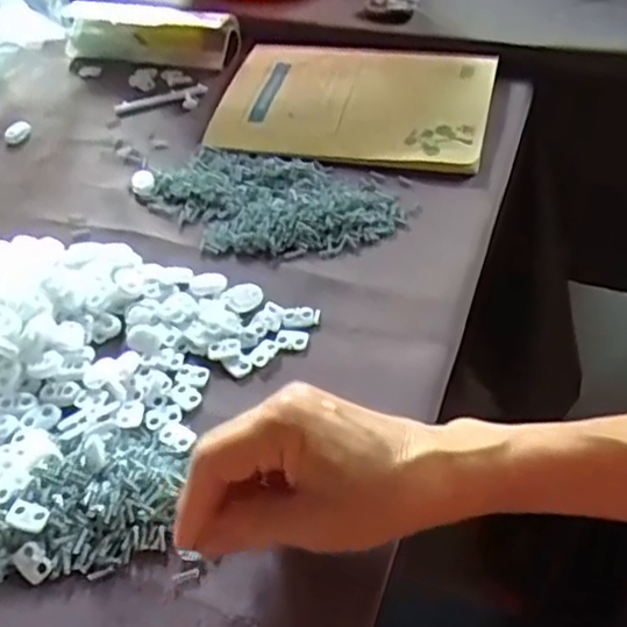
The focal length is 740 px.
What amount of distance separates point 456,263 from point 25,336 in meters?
0.26

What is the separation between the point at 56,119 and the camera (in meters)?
0.63

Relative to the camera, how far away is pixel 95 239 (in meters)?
0.51

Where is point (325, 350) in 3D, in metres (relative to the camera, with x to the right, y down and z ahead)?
(0.007, 0.022, 0.426)

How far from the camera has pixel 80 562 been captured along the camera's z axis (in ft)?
1.13

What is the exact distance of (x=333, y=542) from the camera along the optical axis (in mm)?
293

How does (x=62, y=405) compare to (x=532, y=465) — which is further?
(x=62, y=405)

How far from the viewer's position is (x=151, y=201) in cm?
53.7

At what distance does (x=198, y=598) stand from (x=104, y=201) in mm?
314

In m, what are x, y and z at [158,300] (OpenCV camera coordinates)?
(-0.093, -0.007, 0.454)

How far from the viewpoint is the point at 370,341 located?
42.7 centimetres

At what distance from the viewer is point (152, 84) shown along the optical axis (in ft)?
2.12

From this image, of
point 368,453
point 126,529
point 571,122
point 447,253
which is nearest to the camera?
point 368,453

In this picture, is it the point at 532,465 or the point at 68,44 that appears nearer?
the point at 532,465

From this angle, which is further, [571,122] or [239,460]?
[571,122]

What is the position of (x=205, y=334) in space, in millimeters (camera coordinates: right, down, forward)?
(-62, 12, 431)

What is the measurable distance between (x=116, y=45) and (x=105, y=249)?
0.923 feet

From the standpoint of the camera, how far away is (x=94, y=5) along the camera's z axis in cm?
68.2

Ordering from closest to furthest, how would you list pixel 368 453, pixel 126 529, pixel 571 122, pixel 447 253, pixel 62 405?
pixel 368 453 → pixel 126 529 → pixel 62 405 → pixel 447 253 → pixel 571 122

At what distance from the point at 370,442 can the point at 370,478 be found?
1.4 centimetres

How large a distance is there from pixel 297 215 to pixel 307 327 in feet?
0.31

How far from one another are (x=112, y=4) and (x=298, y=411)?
53.4cm

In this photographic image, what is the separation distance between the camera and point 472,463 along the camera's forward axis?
0.965 ft
